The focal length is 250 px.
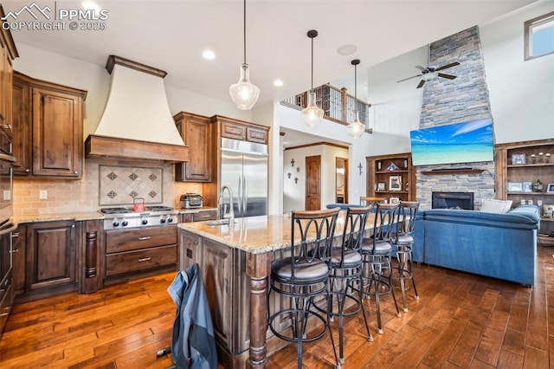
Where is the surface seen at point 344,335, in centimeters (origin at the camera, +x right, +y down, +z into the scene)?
(57, 126, 208)

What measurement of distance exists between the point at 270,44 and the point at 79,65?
2651mm

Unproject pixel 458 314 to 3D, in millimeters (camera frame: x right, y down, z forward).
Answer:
(1754, 1260, 2412)

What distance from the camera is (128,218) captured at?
3.17 metres

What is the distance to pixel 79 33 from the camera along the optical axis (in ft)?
9.10

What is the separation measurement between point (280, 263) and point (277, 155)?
11.0 feet

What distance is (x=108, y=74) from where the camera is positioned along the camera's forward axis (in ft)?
11.9

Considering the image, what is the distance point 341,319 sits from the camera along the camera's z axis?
175cm

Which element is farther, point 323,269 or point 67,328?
point 67,328

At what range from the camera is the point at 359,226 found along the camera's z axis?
2141 mm

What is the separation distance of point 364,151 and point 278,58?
586 centimetres

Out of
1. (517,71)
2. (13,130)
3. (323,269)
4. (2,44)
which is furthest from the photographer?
(517,71)

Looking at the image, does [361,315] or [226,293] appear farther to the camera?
[361,315]

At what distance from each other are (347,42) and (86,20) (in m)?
2.82

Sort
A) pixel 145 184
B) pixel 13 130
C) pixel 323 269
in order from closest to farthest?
pixel 323 269 < pixel 13 130 < pixel 145 184

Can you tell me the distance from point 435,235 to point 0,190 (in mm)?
4902

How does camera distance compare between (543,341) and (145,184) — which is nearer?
(543,341)

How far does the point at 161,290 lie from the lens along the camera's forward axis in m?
2.99

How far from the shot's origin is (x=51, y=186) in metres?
3.21

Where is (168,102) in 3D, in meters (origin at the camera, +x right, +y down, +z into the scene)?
(-1.84, -1.39, 4.23)

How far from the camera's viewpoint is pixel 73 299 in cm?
275

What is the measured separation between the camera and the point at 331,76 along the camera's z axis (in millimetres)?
3887

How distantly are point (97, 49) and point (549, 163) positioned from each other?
8625 millimetres
